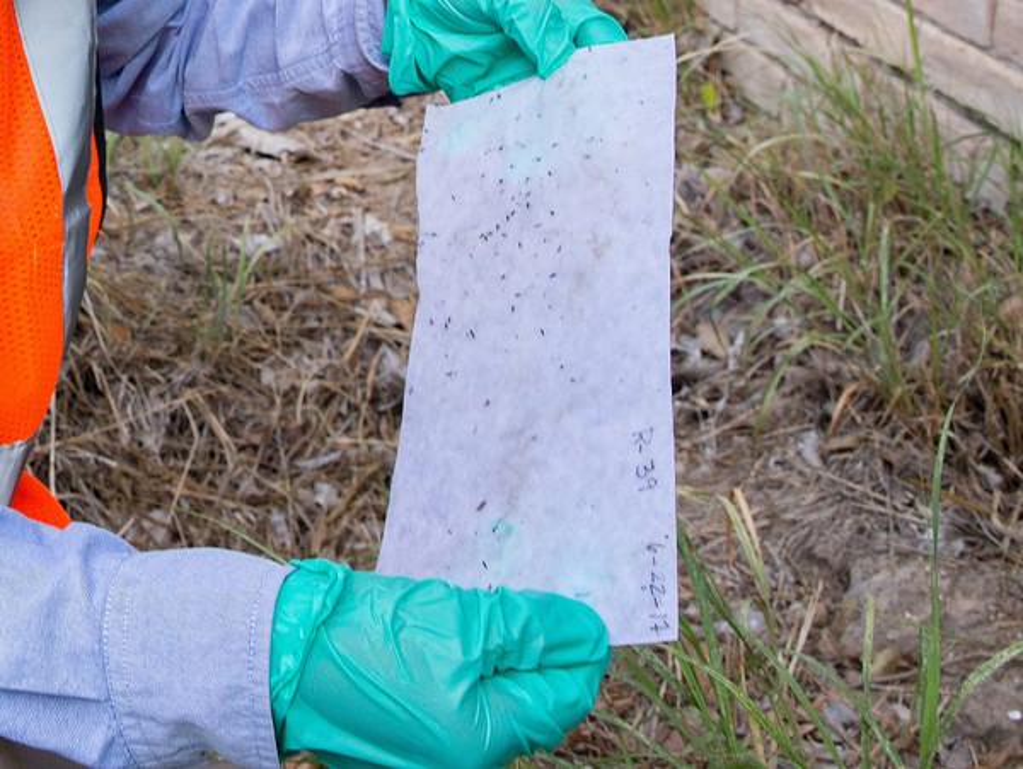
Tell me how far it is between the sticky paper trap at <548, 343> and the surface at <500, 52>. ~0.5 feet
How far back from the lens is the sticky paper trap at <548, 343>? About 3.2 feet from the camera.
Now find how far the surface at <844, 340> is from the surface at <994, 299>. Approximately 0.3 feet.
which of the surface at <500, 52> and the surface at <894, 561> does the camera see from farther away Farther: the surface at <894, 561>
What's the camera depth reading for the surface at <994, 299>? Estimated at 4.1 feet.
